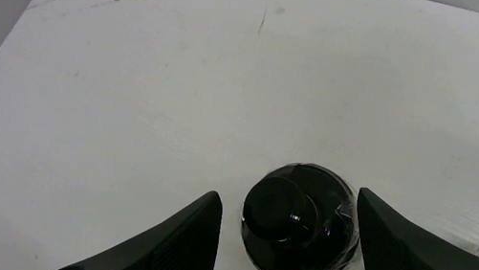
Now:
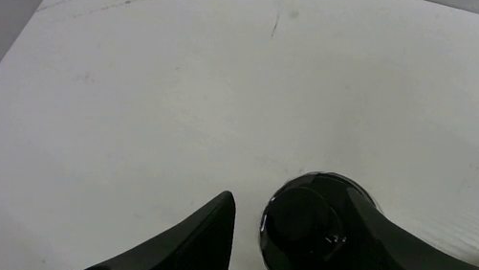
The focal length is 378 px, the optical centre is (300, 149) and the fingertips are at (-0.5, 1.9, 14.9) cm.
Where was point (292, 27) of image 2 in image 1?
[277, 23]
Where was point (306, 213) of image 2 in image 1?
[281, 201]
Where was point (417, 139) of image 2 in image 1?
[400, 132]
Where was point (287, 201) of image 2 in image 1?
[263, 190]
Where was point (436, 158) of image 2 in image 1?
[418, 150]
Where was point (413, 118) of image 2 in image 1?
[396, 112]
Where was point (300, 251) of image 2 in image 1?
[277, 238]
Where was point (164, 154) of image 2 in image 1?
[156, 152]
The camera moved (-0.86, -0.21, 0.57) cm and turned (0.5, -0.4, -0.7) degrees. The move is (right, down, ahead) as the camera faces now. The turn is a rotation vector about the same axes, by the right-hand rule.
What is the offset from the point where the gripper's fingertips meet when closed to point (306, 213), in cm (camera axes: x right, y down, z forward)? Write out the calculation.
Same point in image 1: (281, 201)
Lens distortion: small
Without the rotation = (281, 201) rotated by (-0.5, 0.4, 0.7) degrees = (283, 204)
Shift in x = 283 - 306 = -23 px
Pixels from centre = 283 - 300 = -17 px
Depth = (focal length × move right - pixels from centre × move ahead) / shift = (378 × (-0.86) - (-17) × 0.57) / (-23) = (-325.08 - (-9.69)) / (-23) = -315.39 / (-23) = 13.7 cm
Right of the camera = (x - centre x) × depth / focal length = (306 - 300) × 13.7 / 378 = 0.2 cm
Down from the camera = (y - centre y) × depth / focal length = (213 - 149) × 13.7 / 378 = 2.3 cm
Offset = (right, down, depth) - fingertips = (0.2, 2.3, 13.7) - (-0.5, 1.9, 14.9) = (0.7, 0.4, -1.2) cm
Between the fingers? yes
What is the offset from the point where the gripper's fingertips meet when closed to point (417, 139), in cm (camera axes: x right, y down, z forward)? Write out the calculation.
Same point in image 1: (400, 132)
Lens distortion: small
Without the rotation = (400, 132) rotated by (-0.5, 0.4, 0.7) degrees = (403, 137)
Shift in x = 403 - 417 = -14 px
Pixels from centre = 403 - 300 = 103 px
Depth = (focal length × move right - pixels from centre × move ahead) / shift = (378 × (-0.86) - 103 × 0.57) / (-14) = (-325.08 - 58.71) / (-14) = -383.79 / (-14) = 27.4 cm
Right of the camera = (x - centre x) × depth / focal length = (417 - 300) × 27.4 / 378 = 8.5 cm
Down from the camera = (y - centre y) × depth / focal length = (139 - 149) × 27.4 / 378 = -0.7 cm
Offset = (right, down, depth) - fingertips = (8.5, -0.7, 27.4) - (-0.5, 1.9, 14.9) = (9.0, -2.6, 12.5) cm
Between the fingers? no
